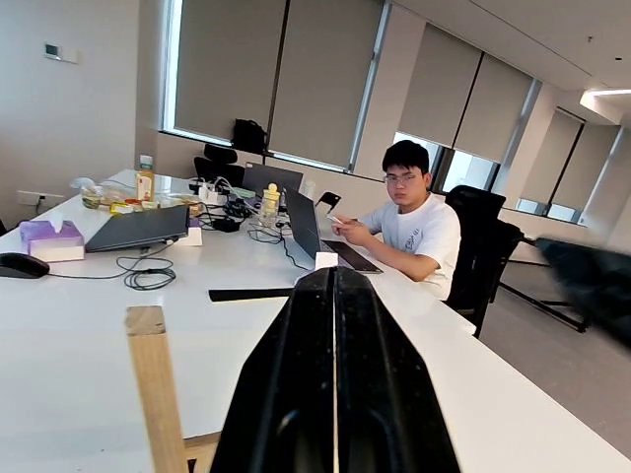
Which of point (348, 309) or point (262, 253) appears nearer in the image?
point (348, 309)

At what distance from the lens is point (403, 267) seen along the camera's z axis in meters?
1.15

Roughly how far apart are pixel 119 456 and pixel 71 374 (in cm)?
15.3

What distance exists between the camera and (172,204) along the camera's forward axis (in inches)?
43.95

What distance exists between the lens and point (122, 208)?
0.99 metres

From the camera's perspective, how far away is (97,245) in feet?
2.41

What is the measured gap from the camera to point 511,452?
0.45 metres

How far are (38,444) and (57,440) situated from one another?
0.02 meters

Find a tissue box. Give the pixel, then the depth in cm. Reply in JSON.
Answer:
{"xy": [44, 239], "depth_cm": 62.6}

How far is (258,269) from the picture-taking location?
85.6cm

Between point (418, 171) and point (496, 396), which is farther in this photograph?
point (418, 171)

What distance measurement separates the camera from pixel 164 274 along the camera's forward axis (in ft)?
2.32

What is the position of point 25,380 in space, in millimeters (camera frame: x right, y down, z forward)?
(-380, 157, 372)

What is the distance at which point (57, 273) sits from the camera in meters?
0.61

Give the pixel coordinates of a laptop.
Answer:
(139,230)

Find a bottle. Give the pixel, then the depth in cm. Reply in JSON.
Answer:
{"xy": [146, 179], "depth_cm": 112.5}

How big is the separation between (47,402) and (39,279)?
13.54 inches

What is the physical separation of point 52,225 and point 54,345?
35.5 centimetres

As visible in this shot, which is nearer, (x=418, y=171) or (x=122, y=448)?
(x=122, y=448)

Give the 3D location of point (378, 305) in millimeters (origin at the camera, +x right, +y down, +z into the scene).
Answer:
(13, 12, 74)
